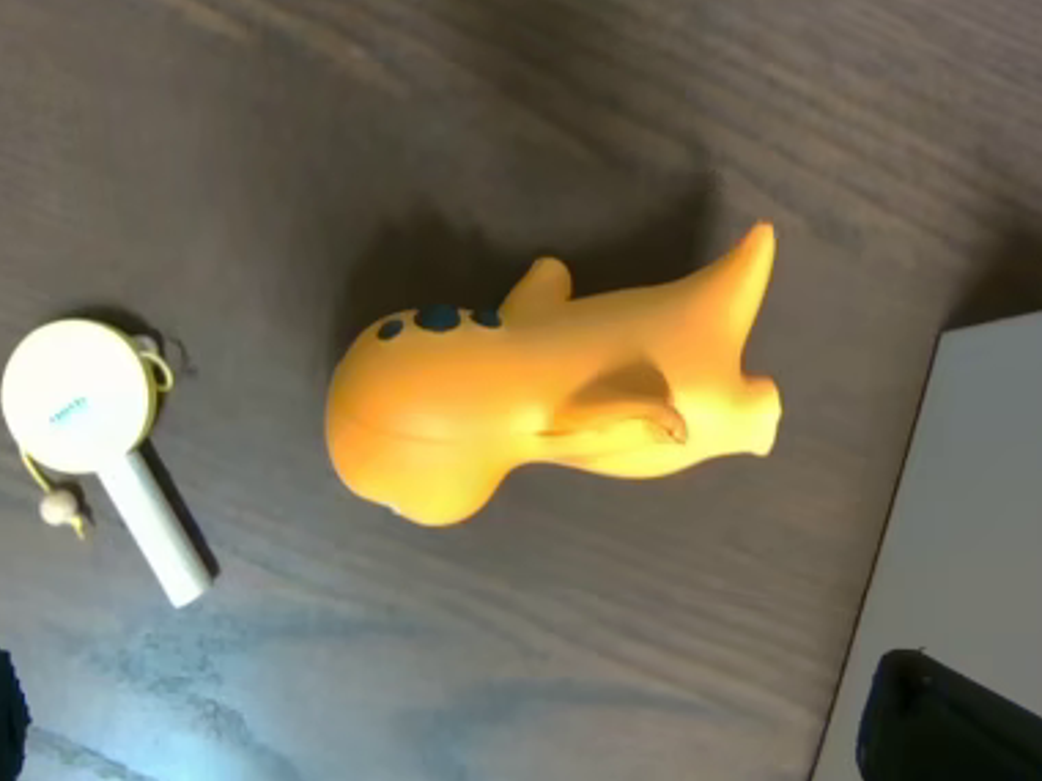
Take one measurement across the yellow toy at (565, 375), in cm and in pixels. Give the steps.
True size ≈ 13.1 cm
Edges: (327, 429), (747, 335)
Size in the image = √((747 - 327)² + (429 - 335)²) = 430 px
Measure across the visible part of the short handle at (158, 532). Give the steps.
True size ≈ 5.1 cm
Edges: (118, 462), (196, 597)
Size in the image = √((196 - 118)² + (597 - 462)²) = 156 px
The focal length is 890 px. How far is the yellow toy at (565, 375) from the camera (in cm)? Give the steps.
Distance = focal length × true size / size in the image = 890 × 13.1 / 430 = 27.1 cm
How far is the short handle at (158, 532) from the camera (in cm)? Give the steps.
Distance = focal length × true size / size in the image = 890 × 5.1 / 156 = 29.1 cm
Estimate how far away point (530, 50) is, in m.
0.333
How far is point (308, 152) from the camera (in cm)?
32.1
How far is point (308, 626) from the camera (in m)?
0.307
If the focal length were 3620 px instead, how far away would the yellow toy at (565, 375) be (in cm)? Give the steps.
Distance = focal length × true size / size in the image = 3620 × 13.1 / 430 = 110.3 cm
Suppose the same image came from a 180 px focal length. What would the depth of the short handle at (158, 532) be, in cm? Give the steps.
Distance = focal length × true size / size in the image = 180 × 5.1 / 156 = 5.9 cm
